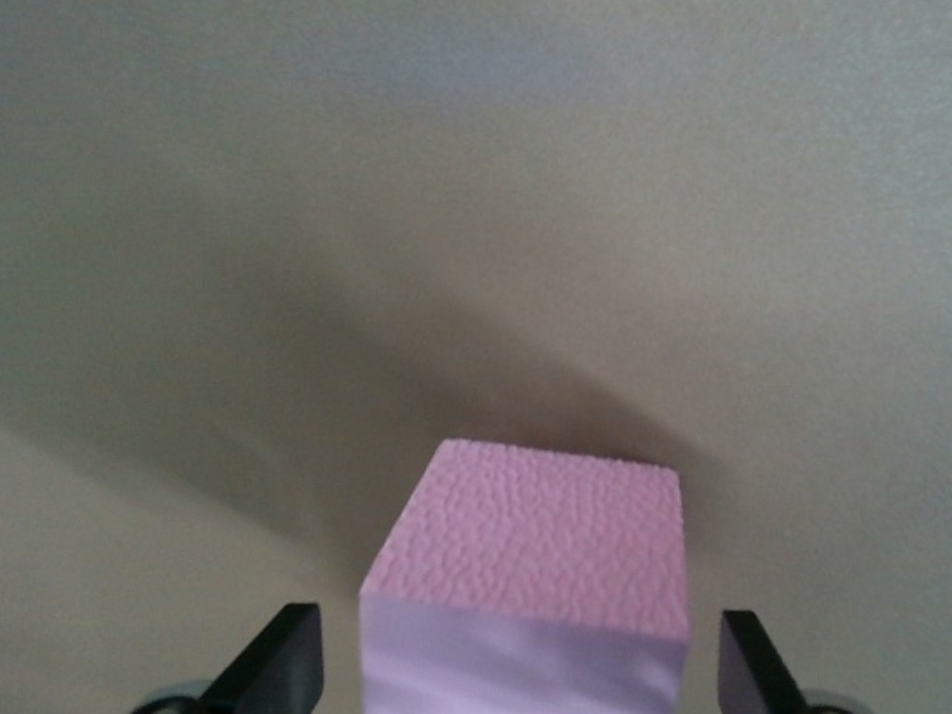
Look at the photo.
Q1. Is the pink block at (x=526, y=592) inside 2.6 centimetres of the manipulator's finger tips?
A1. No

